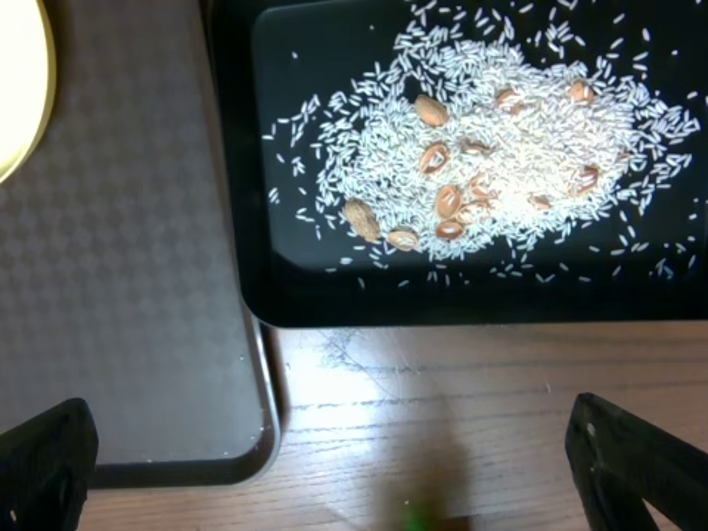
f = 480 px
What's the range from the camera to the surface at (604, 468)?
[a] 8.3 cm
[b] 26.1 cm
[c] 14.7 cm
[a]
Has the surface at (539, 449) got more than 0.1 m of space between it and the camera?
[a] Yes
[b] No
[a]
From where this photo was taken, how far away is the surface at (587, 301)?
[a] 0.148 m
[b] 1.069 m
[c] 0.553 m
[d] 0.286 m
[d]
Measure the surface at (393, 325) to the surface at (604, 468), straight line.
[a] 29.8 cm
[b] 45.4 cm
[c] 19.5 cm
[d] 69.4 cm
[c]
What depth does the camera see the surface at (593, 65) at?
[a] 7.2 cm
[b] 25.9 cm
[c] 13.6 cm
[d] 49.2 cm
[b]
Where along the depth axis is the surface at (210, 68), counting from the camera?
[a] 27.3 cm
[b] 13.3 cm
[a]
